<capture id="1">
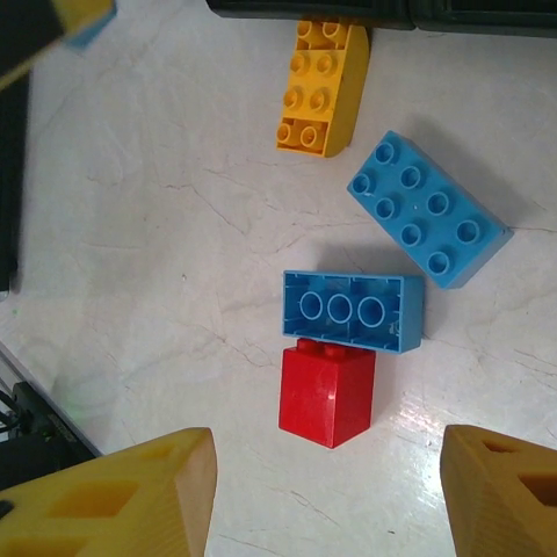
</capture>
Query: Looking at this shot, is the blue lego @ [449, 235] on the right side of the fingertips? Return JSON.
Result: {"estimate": true}
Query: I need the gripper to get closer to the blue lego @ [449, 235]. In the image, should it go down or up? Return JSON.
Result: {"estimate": "up"}
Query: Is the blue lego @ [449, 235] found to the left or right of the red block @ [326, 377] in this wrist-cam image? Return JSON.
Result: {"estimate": "right"}
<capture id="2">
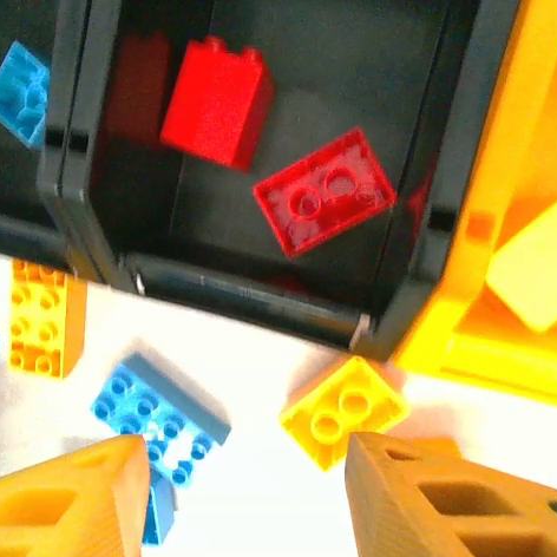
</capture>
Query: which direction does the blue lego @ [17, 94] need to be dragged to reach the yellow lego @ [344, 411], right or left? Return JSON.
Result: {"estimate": "right"}
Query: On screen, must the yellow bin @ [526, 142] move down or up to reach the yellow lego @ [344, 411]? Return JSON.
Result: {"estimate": "down"}
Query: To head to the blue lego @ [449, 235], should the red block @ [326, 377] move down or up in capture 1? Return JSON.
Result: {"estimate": "up"}
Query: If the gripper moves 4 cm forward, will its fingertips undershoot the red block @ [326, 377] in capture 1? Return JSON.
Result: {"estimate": true}
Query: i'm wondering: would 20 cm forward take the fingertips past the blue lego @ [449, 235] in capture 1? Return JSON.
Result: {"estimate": true}
